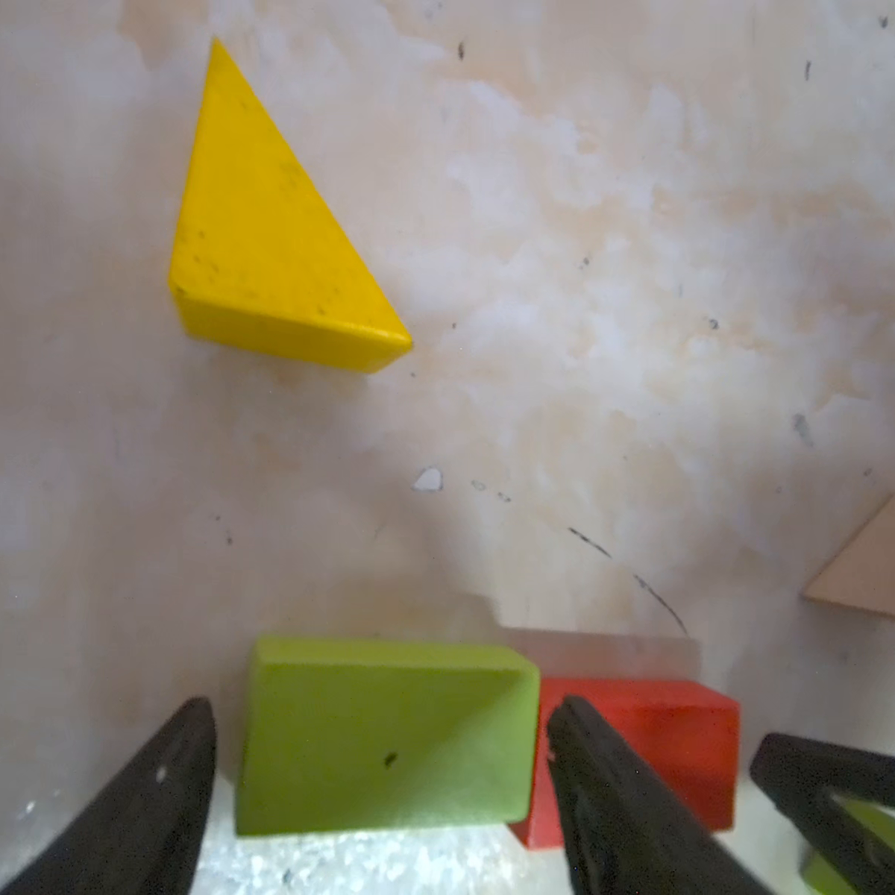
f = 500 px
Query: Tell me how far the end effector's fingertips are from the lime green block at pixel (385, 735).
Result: 0.4 cm
